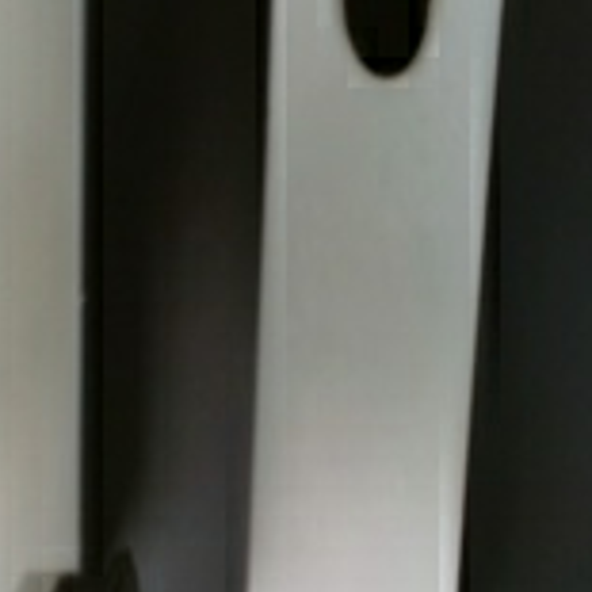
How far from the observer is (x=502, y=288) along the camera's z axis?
0.356ft

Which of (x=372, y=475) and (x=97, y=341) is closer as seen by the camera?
(x=372, y=475)

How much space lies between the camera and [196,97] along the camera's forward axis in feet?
0.366

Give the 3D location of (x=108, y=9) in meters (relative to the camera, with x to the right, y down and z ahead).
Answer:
(-0.033, -0.029, 0.112)

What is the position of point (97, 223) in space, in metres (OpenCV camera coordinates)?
(-0.037, -0.008, 0.117)

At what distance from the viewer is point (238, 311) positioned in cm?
11.5

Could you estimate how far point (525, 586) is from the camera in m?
0.114

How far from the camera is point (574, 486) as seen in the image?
0.362 ft

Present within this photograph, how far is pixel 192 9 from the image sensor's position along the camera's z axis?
0.110 meters

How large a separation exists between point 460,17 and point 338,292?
0.028 metres

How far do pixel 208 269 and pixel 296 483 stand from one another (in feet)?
0.110

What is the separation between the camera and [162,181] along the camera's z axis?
0.114 meters

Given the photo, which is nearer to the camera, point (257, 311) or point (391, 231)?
point (391, 231)

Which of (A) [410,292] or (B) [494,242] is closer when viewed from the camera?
(A) [410,292]

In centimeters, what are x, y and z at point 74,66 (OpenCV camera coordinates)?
(-3.8, -2.2, 10.9)

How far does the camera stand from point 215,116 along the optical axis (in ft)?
0.366

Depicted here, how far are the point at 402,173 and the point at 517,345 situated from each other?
38 mm

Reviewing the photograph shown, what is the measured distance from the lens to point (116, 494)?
0.122 metres

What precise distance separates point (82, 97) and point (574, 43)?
0.087 meters
